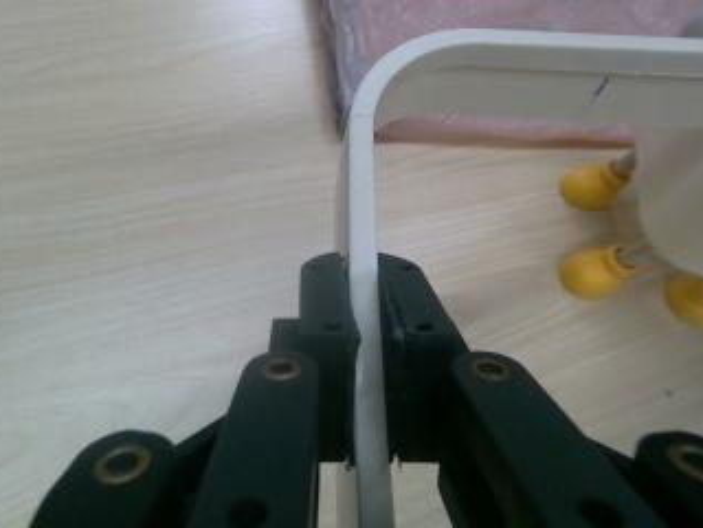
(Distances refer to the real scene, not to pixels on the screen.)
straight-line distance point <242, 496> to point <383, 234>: 11.5 inches
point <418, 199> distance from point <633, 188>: 7.9 inches
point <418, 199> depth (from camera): 14.0 inches
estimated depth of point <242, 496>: 1.9 inches
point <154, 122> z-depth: 12.6 inches
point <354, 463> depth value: 3.2 inches
